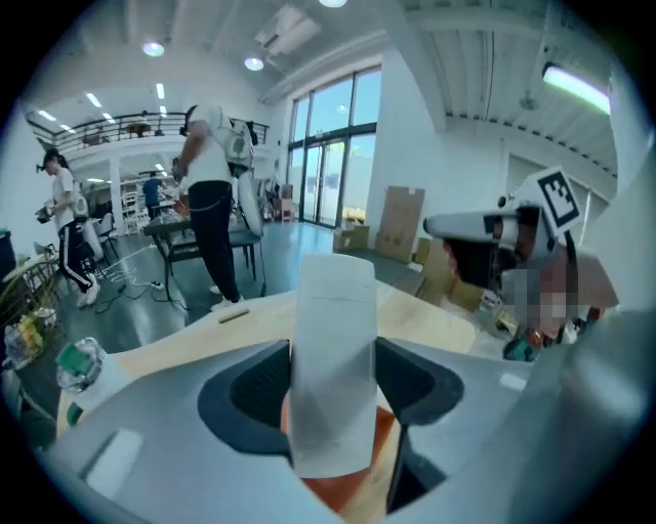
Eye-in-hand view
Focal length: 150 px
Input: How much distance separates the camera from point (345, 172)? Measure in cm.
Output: 355.9 centimeters
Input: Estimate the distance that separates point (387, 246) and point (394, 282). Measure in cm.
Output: 100.9 centimeters
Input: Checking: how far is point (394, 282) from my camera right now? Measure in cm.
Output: 199.2 centimeters
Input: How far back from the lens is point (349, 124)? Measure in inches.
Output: 119.5 inches
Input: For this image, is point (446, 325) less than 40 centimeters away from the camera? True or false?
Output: false
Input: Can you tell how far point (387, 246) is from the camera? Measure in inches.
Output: 109.7 inches
